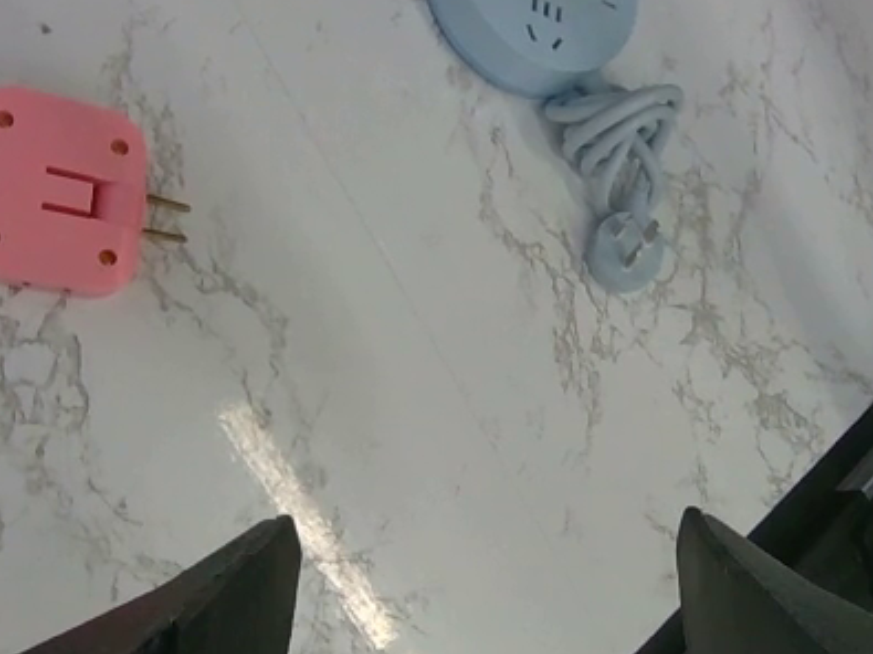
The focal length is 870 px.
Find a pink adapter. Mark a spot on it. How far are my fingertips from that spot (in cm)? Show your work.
Where the fingertips would meet: pixel (485, 535), depth ~ 14.9 cm
Pink adapter: pixel (51, 197), depth ~ 29.0 cm
Ahead = object depth - fingertip depth = 29.0 - 14.9 = 14.1 cm
Right of the fingertips ~ -14.8 cm
Down from the fingertips ~ -9.6 cm
Straight-line distance = sqrt(ahead**2 + right**2 + down**2) = sqrt(14.1**2 + (-14.8)**2 + (-9.6)**2) = 22.6 cm
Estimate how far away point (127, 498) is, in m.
0.31
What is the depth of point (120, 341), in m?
0.31
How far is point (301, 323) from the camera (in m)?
0.35
